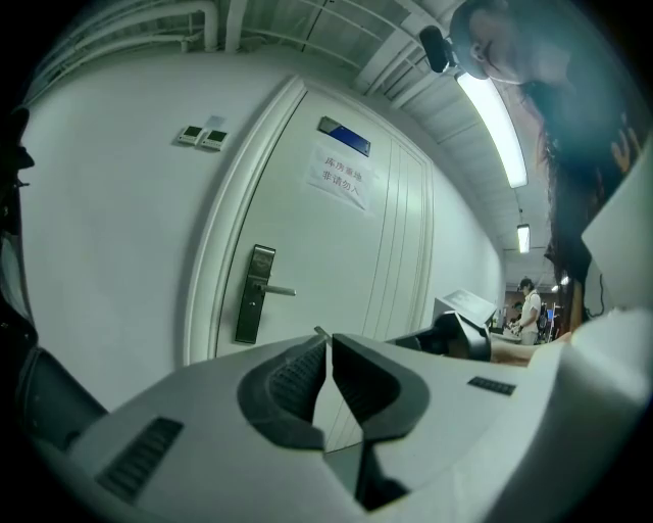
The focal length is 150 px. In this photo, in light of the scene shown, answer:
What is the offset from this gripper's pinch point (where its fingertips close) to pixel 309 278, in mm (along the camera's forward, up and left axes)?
(435, -10, 73)

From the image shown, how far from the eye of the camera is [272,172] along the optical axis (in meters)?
0.497

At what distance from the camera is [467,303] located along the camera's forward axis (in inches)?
5.78

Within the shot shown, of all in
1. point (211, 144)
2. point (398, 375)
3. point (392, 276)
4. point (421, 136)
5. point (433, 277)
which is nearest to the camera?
point (398, 375)

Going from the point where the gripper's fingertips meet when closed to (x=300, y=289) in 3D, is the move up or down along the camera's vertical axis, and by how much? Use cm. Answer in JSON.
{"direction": "down", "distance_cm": 4.8}

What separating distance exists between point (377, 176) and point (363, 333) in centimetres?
75.8

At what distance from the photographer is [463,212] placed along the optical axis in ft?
4.056

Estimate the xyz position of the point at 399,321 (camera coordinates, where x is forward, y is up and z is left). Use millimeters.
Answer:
(732, -317, -374)

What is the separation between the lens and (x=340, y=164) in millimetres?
613

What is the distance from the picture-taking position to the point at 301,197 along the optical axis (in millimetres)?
539

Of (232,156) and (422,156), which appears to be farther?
(422,156)

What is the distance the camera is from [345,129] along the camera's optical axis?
2.082ft

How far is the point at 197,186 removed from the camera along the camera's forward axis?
15.27 inches

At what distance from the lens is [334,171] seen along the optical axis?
0.598 meters

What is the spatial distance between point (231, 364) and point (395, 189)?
0.920 meters

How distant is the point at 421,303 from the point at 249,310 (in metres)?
0.865

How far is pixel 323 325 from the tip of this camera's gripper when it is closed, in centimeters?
49.0

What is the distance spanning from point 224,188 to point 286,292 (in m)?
0.384

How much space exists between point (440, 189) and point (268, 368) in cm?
147.4

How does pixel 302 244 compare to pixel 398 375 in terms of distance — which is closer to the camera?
pixel 398 375

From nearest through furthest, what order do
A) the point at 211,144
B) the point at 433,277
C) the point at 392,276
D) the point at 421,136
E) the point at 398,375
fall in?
the point at 398,375
the point at 211,144
the point at 392,276
the point at 433,277
the point at 421,136

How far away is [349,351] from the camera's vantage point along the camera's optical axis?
0.084 m

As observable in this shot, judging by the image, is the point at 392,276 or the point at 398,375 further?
the point at 392,276

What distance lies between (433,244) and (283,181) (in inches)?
35.50

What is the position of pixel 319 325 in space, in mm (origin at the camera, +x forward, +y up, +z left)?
(554, -244, 30)

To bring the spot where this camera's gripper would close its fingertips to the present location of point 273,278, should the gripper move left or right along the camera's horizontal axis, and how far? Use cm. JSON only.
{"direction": "left", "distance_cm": 18.6}

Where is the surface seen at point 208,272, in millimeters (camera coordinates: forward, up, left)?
(397, -35, 359)
